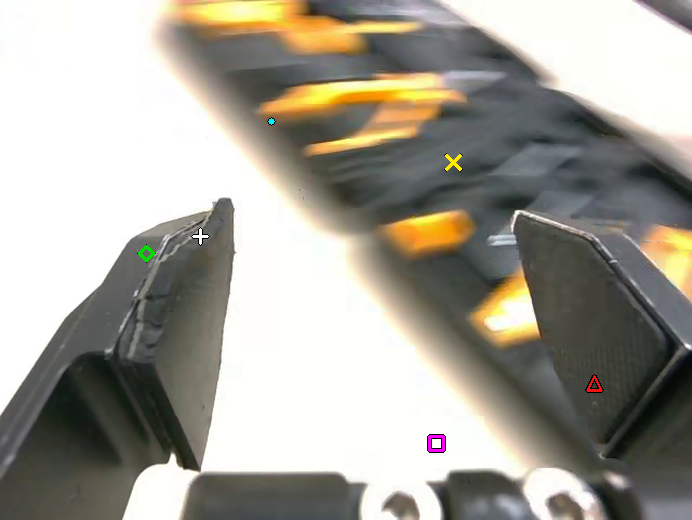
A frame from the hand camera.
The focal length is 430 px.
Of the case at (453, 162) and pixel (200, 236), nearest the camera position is pixel (200, 236).
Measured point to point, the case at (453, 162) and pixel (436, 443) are 12.5 cm apart.
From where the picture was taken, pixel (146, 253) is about 6.7 cm away.
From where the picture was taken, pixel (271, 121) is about 20.1 cm away.
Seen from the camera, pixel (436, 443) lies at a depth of 13.9 cm.
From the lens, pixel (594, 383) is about 7.1 cm away.
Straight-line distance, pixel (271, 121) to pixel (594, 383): 17.4 cm.
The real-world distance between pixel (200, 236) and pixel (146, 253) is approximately 1.0 cm.
